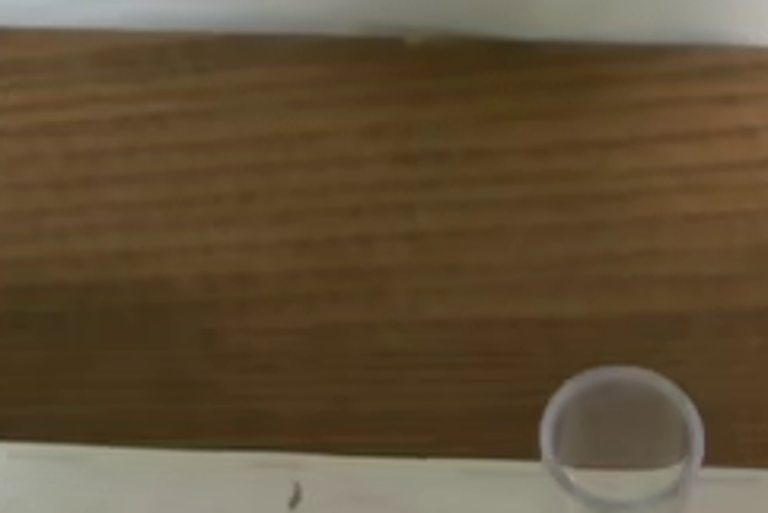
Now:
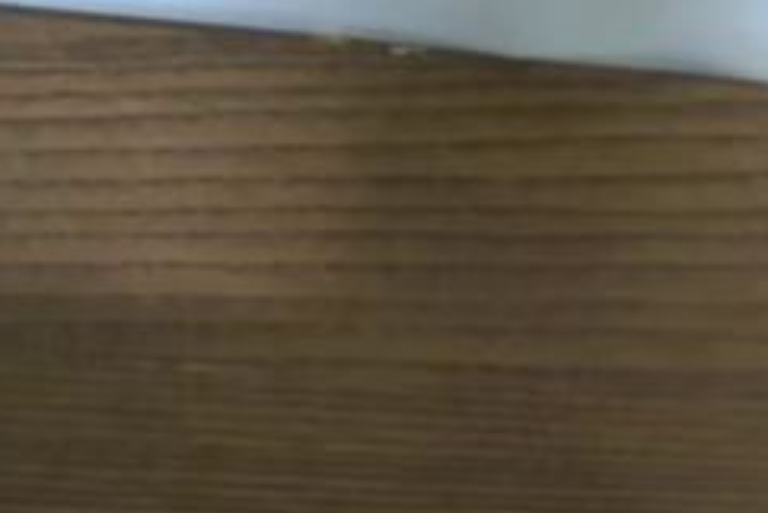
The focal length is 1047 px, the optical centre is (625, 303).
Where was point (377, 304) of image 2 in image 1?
[407, 270]
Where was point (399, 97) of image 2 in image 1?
[414, 82]
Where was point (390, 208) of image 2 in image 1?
[412, 182]
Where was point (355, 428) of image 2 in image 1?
[393, 386]
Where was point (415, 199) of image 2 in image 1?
[436, 172]
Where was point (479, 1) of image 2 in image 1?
out of view
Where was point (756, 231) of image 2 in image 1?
[765, 180]
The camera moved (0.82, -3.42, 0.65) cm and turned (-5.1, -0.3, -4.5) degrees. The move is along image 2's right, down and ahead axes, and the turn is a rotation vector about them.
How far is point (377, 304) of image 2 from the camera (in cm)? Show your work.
Match in image 1: (407, 270)
Lens distortion: small
Without the rotation = (407, 270) rotated by (5.1, 0.3, 4.5) degrees = (418, 159)
Disparity in y = 159 - 304 = -145 px
Pixels from centre = 159 - 303 = -144 px
Depth = (focal length * move down - pixels from centre * move ahead) / disparity = (1047 * (-3.42) - (-144) * 0.65) / (-145) = (-3580.74 - (-93.6)) / (-145) = -3487.14 / (-145) = 24.0 cm
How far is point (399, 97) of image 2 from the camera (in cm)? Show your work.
Match in image 1: (414, 82)
Lens distortion: small
Without the rotation = (414, 82) rotated by (5.1, 0.3, 4.5) degrees = (437, -33)
Disparity in y = -33 - 97 = -130 px
Pixels from centre = -33 - 303 = -336 px
Depth = (focal length * move down - pixels from centre * move ahead) / disparity = (1047 * (-3.42) - (-336) * 0.65) / (-130) = (-3580.74 - (-218.4)) / (-130) = -3362.34 / (-130) = 25.9 cm
